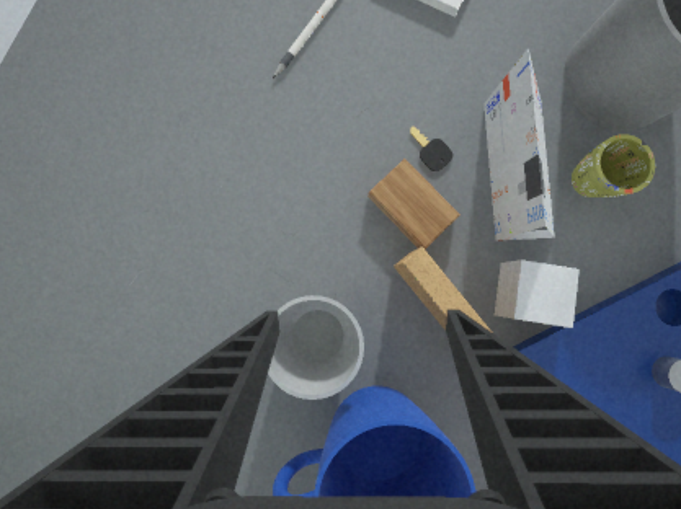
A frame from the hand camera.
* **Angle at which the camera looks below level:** 86 degrees
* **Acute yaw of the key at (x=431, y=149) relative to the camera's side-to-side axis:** 50 degrees
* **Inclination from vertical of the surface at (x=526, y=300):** 89 degrees
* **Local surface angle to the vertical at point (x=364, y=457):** 90 degrees
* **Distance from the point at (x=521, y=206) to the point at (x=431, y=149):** 10.0 centimeters
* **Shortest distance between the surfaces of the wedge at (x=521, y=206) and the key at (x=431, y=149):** 3.3 centimeters
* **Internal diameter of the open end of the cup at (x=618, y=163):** 4.0 centimeters
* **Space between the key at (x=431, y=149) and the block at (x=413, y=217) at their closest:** 1.5 centimeters
